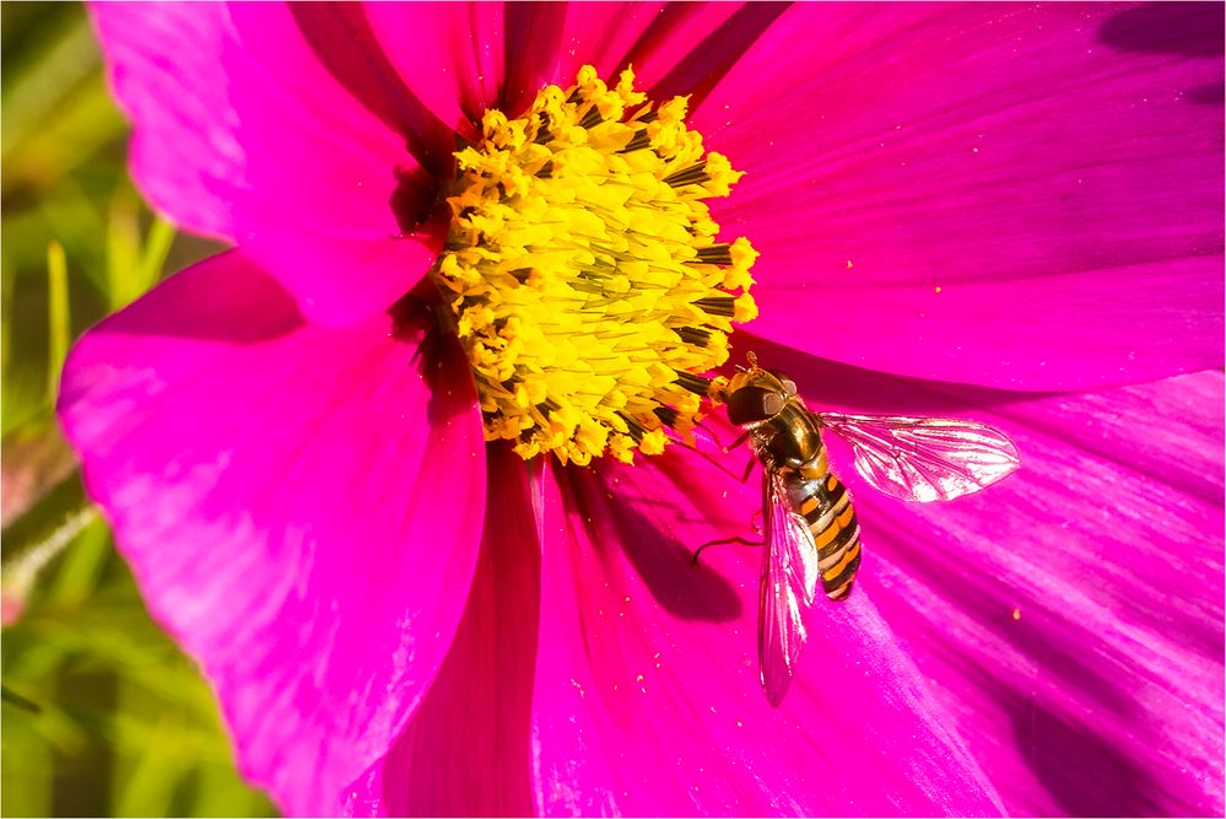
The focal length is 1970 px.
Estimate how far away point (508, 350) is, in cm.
7.1
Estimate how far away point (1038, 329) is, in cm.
7.8
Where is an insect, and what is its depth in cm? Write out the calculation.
Location: (827, 502)
Opposite edges: (759, 667), (901, 419)
Size in the image = √((901 − 759)² + (667 − 419)²) = 286 px
Actual size ≈ 1.1 cm
Depth = focal length × actual size ÷ size in the image = 1970 × 1.1 ÷ 286 = 7.6 cm
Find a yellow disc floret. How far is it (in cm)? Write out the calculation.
Location: (592, 269)
Opposite edges: (588, 66), (592, 457)
Size in the image = √((592 − 588)² + (457 − 66)²) = 391 px
Actual size ≈ 1.5 cm
Depth = focal length × actual size ÷ size in the image = 1970 × 1.5 ÷ 391 = 7.6 cm
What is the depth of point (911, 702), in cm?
7.6
